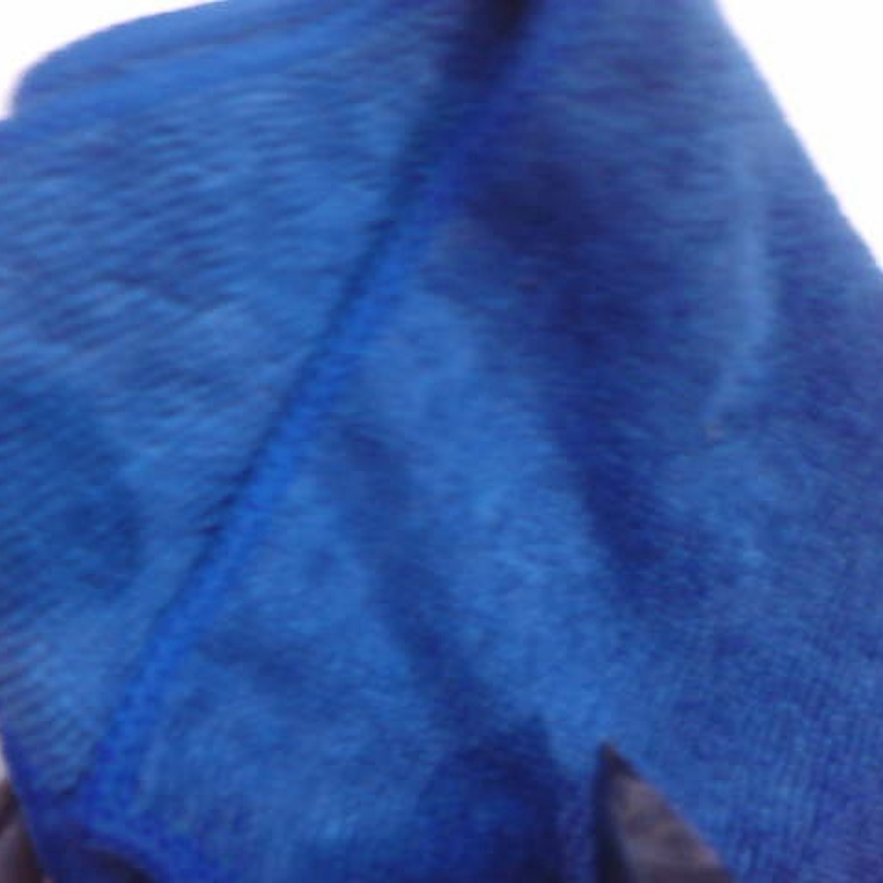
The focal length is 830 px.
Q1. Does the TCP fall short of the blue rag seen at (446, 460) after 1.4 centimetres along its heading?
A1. yes

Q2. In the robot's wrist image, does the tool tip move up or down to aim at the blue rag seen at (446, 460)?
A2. up

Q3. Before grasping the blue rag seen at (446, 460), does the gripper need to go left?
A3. no

